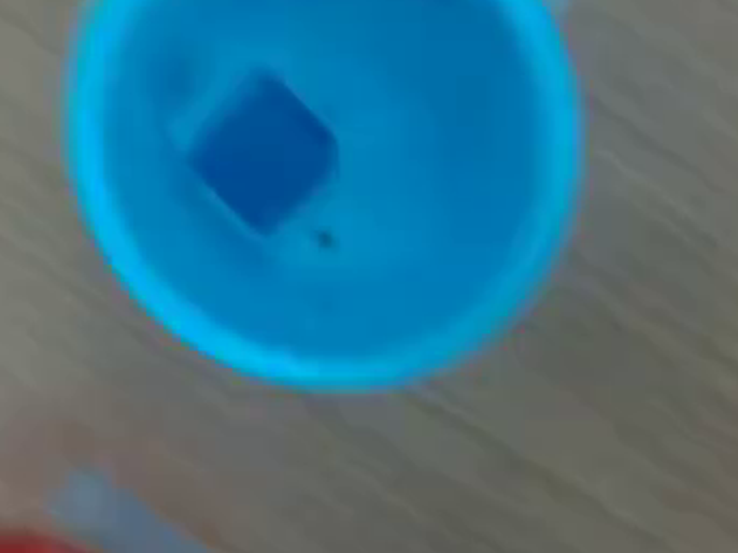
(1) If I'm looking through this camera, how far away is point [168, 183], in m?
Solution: 0.308 m
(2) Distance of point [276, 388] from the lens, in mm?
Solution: 347 mm
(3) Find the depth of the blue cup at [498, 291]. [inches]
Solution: 10.3 in
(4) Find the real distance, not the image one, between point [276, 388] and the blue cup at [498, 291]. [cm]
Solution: 10.1 cm
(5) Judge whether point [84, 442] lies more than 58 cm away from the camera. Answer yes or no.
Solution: no
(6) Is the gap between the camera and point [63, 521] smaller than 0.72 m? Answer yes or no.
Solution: yes
